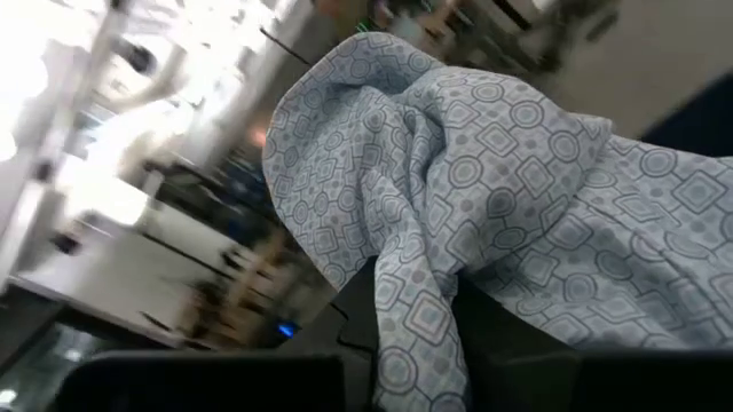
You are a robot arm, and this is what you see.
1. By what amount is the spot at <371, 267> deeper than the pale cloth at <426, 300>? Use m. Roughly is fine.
approx. 0.02 meters
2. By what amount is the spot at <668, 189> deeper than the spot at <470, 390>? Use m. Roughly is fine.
approx. 0.05 meters
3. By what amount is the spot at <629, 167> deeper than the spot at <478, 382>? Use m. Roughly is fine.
approx. 0.06 meters
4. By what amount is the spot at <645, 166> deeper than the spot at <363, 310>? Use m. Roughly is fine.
approx. 0.04 meters
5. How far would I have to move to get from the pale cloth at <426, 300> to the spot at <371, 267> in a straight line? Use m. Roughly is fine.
approx. 0.02 meters
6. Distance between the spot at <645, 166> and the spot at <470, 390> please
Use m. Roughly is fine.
approx. 0.10 meters
